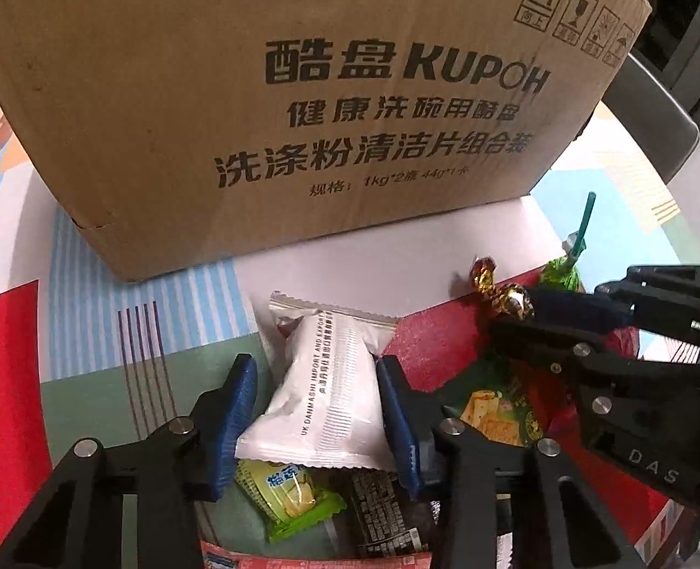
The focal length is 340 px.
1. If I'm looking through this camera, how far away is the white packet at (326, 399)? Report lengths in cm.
It's 9.1 cm away.
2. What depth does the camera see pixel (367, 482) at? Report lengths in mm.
Close to 102 mm.
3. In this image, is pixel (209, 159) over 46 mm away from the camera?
Yes.
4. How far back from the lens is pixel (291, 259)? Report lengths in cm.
Depth: 14.7 cm.
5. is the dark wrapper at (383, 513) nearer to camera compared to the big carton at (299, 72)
No.
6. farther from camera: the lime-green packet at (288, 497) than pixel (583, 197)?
No.
